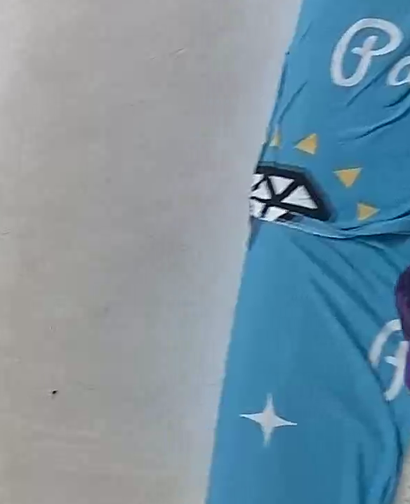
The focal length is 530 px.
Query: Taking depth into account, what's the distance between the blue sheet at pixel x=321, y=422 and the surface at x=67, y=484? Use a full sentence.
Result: The real-world distance between the blue sheet at pixel x=321, y=422 and the surface at x=67, y=484 is approximately 0.31 m.
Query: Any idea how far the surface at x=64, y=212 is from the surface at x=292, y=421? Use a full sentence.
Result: The real-world distance between the surface at x=64, y=212 and the surface at x=292, y=421 is approximately 0.32 m.
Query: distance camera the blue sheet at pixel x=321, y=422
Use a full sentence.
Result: The blue sheet at pixel x=321, y=422 lies at roughly 0.44 m from the camera.
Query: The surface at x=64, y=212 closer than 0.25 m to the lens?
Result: no
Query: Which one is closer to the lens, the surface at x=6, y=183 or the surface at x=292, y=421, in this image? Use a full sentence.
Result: Of the two, the surface at x=6, y=183 and the surface at x=292, y=421, the one nearest the camera is the surface at x=292, y=421.
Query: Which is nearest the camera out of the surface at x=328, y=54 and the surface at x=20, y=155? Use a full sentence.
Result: Of the surface at x=328, y=54 and the surface at x=20, y=155, the one in front from the camera's view is the surface at x=328, y=54.
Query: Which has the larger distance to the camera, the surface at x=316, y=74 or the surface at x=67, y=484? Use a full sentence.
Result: Between the surface at x=67, y=484 and the surface at x=316, y=74, the one that lies farther from the camera is the surface at x=67, y=484.
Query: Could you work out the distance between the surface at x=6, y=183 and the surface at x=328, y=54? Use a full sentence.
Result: A straight line from the surface at x=6, y=183 to the surface at x=328, y=54 would be 0.35 m long.
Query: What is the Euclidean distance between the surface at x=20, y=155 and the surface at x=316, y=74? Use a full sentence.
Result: In the real scene, the surface at x=20, y=155 and the surface at x=316, y=74 are separated by 0.32 m, point to point.
